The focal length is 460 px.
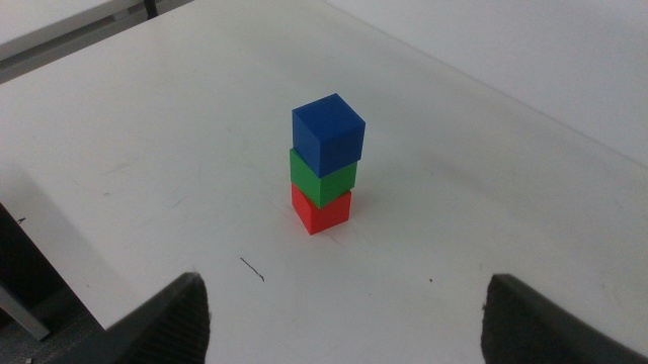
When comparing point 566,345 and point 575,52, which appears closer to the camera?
point 566,345

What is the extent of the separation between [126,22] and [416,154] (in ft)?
1.918

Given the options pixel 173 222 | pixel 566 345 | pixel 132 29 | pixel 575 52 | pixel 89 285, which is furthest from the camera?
pixel 132 29

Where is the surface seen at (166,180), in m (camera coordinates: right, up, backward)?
(-0.191, 0.001, -0.557)

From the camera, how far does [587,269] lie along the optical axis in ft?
1.669

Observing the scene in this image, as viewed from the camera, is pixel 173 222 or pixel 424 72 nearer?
pixel 173 222

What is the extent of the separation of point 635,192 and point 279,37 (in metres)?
0.558

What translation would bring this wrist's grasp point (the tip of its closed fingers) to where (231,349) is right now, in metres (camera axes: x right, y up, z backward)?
(-0.094, -0.127, -0.313)

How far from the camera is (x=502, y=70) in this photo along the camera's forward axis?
0.680 m

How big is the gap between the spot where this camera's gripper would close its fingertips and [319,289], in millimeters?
365

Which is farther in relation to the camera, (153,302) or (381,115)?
(381,115)

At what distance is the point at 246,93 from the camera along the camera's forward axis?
0.661 m

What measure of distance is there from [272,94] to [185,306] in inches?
23.12

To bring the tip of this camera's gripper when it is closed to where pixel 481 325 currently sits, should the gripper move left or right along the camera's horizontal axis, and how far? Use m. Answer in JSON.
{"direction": "right", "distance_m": 0.150}

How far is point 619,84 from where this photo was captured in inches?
22.88

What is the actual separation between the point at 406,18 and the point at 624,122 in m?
0.348

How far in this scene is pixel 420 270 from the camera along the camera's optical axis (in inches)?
19.49

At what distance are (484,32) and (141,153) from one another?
50.3cm

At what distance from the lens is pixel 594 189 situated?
58.7cm

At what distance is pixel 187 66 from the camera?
697 millimetres

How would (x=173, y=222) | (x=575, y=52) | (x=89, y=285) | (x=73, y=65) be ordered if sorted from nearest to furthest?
(x=89, y=285), (x=173, y=222), (x=575, y=52), (x=73, y=65)

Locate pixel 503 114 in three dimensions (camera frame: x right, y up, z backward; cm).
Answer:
(26.1, 9.7, -67.0)

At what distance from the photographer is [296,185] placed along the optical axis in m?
0.489

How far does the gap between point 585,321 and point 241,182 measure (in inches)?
15.89

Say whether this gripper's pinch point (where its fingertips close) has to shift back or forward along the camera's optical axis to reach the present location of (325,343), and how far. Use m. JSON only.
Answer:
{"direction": "forward", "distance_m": 0.321}

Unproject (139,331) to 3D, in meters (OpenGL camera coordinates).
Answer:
(-0.034, -0.027, -0.084)

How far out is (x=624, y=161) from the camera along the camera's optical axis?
62.3 cm
